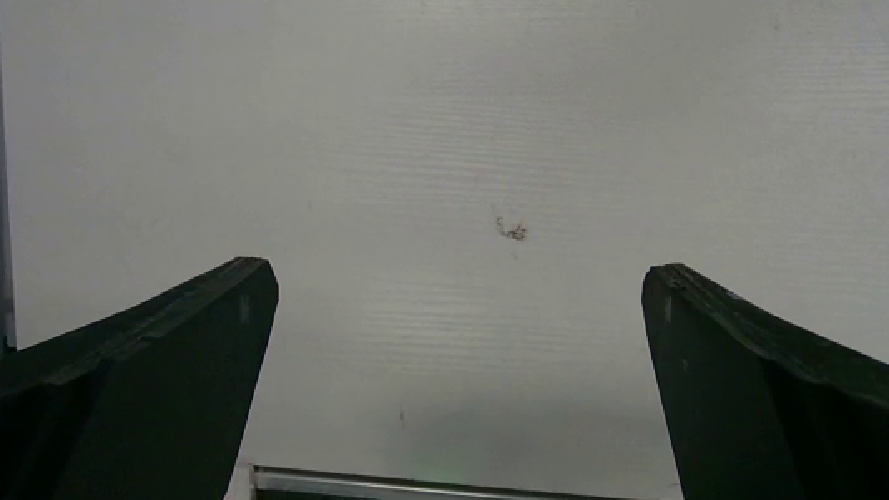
Should the end effector go left or right so it's aligned with the metal rail at (x=436, y=494)? Answer in a sentence.
The lateral correction needed for the metal rail at (x=436, y=494) is to the left.
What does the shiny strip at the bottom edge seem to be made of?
Metal
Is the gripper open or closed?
The gripper is open, with its two fingers spread apart.
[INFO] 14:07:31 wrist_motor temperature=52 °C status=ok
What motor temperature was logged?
The logged wrist motor temperature was 52 °C.
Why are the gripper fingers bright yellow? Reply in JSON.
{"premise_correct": false, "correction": "The gripper fingers are dark, nearly black, not bright yellow."}
